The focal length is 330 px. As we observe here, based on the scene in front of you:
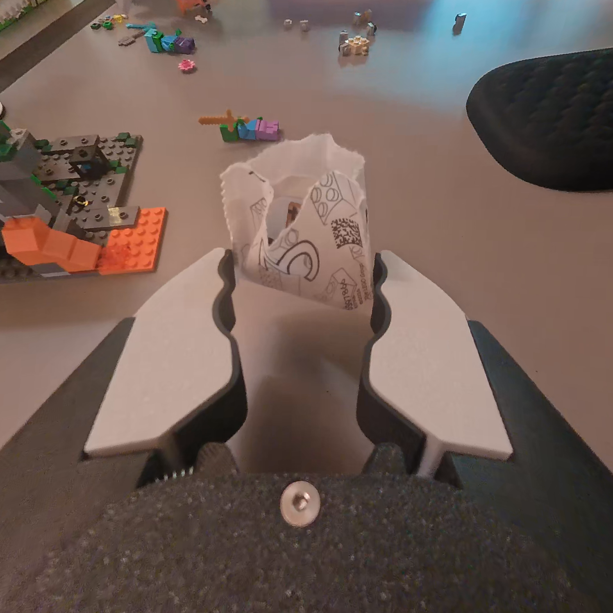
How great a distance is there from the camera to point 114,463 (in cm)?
6.0

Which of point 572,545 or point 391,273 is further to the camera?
point 391,273

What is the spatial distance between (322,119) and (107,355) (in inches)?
9.50

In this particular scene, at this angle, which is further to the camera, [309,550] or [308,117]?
[308,117]

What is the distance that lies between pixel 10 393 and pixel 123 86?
274 mm

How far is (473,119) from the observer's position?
0.232 m

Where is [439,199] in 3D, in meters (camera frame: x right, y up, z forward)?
(0.086, 0.071, 0.206)

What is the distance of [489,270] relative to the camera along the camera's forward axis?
182mm

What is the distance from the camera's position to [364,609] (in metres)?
0.044

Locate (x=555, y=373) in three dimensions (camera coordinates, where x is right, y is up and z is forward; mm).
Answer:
(116, -29, 157)

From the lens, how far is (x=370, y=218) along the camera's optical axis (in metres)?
0.203

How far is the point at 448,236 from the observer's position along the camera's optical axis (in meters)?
0.194

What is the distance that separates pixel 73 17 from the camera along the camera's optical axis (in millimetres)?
354

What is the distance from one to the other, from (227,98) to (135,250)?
0.546 feet

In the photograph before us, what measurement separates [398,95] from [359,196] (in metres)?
0.215

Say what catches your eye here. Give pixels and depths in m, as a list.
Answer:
- grey worktop [466,266]: 0.184 m
- small torn white paper bag [296,223]: 0.098 m

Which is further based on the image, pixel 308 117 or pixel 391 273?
pixel 308 117

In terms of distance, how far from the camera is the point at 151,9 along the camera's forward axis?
0.353m
